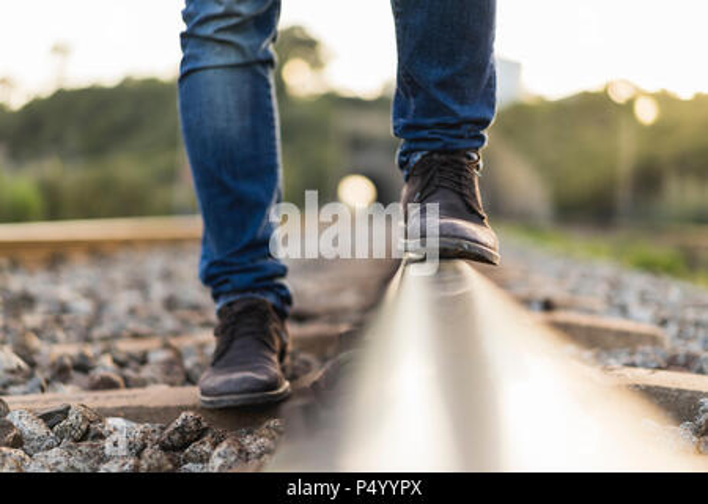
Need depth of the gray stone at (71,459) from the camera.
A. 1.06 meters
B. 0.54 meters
A.
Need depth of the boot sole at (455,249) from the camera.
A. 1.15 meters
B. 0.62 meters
A.
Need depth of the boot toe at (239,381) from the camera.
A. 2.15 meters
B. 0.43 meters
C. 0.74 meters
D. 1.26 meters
D.
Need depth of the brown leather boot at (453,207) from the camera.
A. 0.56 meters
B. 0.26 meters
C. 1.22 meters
C.
